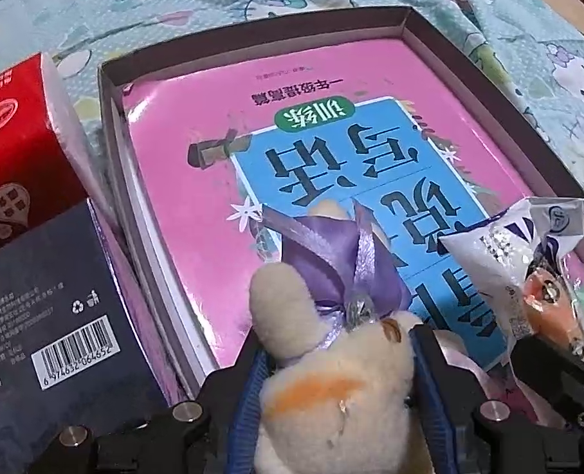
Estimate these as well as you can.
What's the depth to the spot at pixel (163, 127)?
203 millimeters
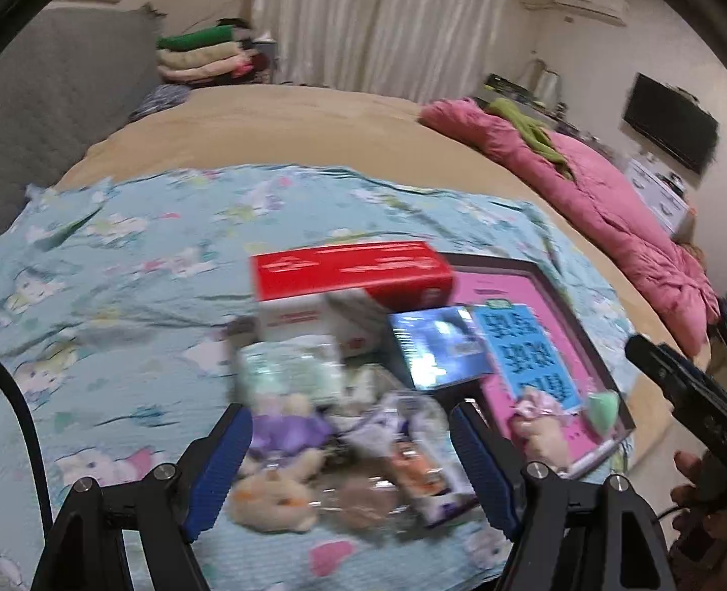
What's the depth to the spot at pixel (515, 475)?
67 millimeters
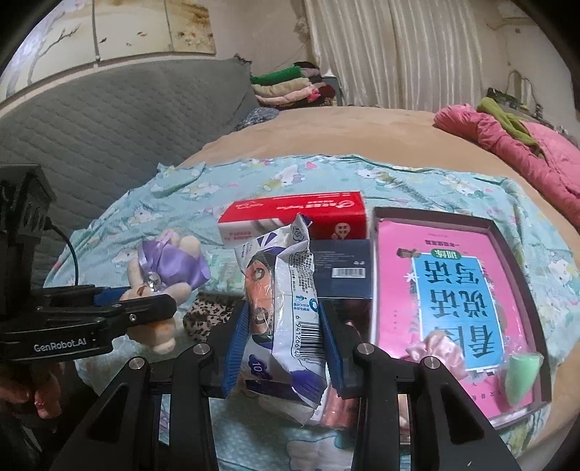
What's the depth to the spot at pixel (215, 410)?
163 millimeters
